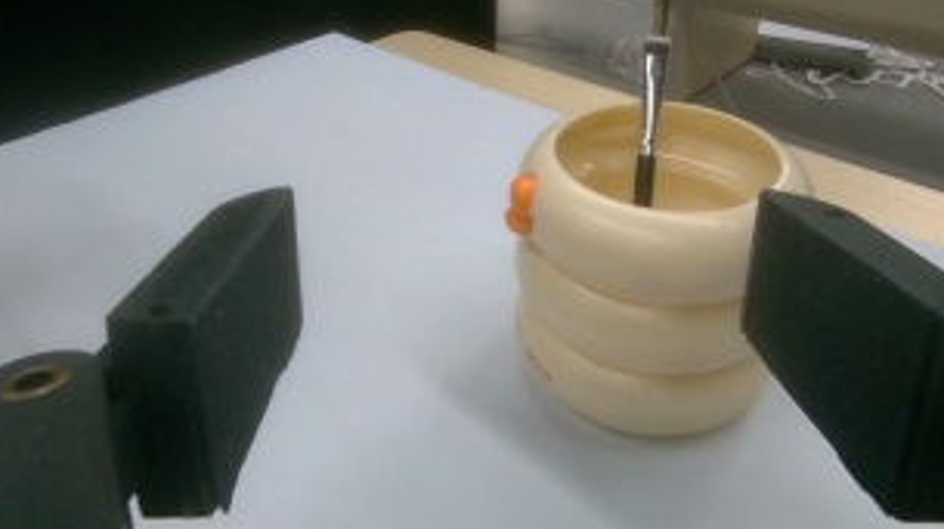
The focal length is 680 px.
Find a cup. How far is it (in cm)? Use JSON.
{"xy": [648, 267], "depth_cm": 20.7}
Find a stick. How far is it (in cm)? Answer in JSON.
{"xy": [648, 122], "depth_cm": 26.3}
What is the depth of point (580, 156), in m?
0.276
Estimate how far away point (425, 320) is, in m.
0.315
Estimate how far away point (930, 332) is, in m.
0.067
